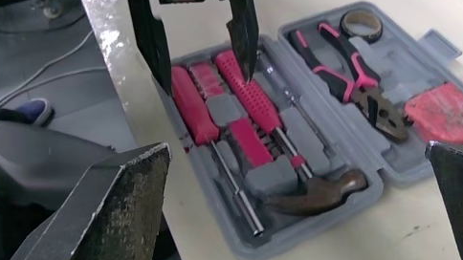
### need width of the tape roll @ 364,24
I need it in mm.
About 43 mm.

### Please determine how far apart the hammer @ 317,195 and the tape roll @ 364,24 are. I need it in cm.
About 20.6 cm.

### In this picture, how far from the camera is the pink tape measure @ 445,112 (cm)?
About 30.8 cm.

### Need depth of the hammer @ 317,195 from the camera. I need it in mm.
About 265 mm.

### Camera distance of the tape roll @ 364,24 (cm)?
About 38.2 cm.

